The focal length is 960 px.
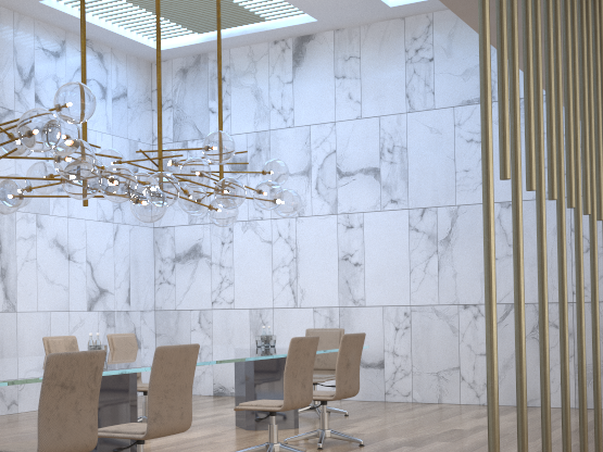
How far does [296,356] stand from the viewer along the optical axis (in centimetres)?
754

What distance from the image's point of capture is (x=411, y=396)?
1246cm

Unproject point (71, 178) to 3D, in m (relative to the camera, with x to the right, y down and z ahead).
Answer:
(-1.54, -0.32, 6.37)

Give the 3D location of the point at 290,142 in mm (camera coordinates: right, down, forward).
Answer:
(-160, -1145, 13498)

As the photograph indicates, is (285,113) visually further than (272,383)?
Yes

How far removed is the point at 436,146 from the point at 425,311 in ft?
6.92

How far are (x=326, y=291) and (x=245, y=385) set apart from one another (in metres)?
3.60

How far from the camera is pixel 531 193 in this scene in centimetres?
1201

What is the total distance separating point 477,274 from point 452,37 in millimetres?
3016

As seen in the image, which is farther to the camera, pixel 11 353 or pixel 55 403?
pixel 11 353

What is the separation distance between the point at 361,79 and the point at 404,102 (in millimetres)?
706

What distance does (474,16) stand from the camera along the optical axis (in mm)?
4488

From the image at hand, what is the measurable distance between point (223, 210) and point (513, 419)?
162 inches

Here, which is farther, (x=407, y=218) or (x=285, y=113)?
(x=285, y=113)

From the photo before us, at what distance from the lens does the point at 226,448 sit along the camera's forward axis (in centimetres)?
836

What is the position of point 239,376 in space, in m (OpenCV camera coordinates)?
(-0.64, 1.56, 9.90)

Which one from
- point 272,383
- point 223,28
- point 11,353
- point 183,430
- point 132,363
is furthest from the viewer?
point 223,28

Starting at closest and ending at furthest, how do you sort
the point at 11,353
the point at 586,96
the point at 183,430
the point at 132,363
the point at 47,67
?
the point at 586,96, the point at 183,430, the point at 132,363, the point at 11,353, the point at 47,67

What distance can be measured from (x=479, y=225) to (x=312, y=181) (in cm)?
239

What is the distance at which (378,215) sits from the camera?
12.9 metres

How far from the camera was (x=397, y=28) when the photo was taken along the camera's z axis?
42.4ft

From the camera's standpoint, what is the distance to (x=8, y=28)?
11.8 m

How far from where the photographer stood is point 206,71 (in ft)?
46.5
